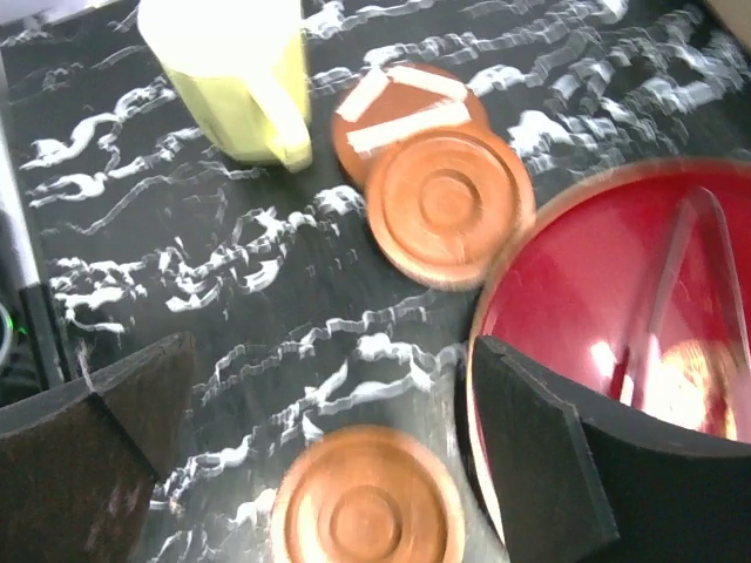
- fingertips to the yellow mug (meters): 0.191
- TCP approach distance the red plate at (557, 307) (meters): 0.113
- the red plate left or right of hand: right
